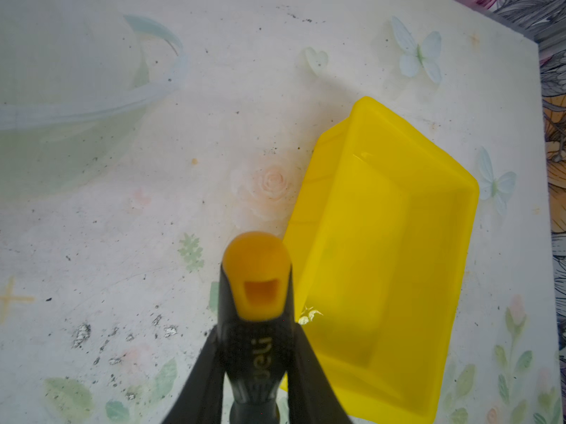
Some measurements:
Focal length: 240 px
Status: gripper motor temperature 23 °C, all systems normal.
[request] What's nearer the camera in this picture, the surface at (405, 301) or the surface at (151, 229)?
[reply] surface at (151, 229)
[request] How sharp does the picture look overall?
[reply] Fairly clear, slightly soft
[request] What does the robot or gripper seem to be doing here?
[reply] Possibly moving a held tool between containers
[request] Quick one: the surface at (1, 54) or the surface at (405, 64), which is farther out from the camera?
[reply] surface at (405, 64)
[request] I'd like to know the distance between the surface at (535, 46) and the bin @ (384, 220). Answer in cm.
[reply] 56.3
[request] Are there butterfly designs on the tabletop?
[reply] Yes, there are
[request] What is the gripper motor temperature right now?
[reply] The gripper motor temperature is 23 °C.
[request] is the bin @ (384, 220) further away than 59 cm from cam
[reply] no
